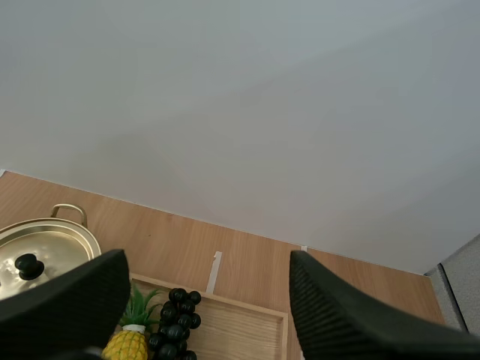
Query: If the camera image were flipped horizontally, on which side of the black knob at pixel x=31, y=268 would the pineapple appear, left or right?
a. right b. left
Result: b
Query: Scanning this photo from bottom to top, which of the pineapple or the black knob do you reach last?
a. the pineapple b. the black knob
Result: b
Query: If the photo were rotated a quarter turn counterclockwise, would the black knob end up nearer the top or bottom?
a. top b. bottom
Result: b
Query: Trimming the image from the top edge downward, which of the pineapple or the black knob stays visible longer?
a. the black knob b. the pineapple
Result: b
